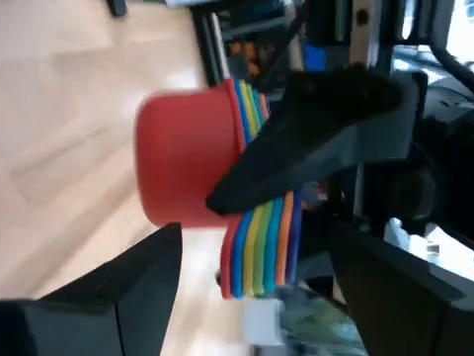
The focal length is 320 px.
### what depth is the red cup at
Not visible? Then just say not visible.
5 inches

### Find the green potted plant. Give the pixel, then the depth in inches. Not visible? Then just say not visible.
not visible

